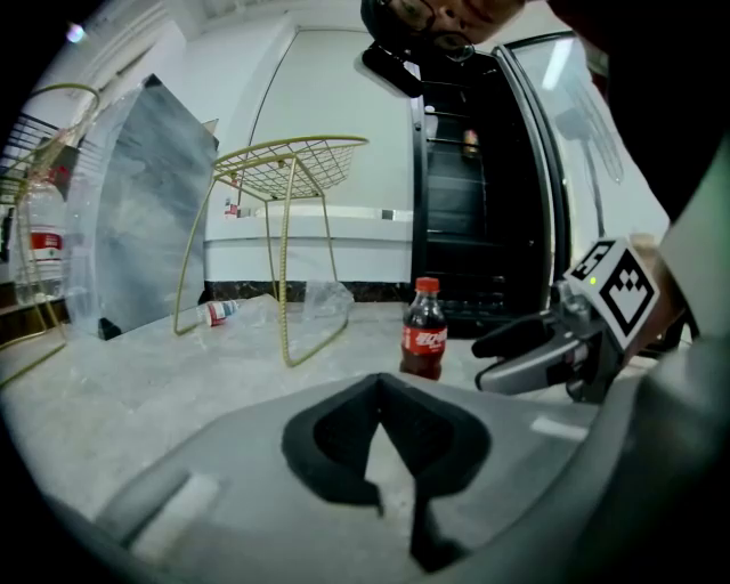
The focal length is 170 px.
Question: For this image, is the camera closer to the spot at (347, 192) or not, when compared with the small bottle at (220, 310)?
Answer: no

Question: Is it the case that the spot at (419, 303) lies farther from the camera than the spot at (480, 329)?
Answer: no

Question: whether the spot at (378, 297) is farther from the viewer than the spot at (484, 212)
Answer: yes

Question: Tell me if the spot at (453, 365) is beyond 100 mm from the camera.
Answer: yes

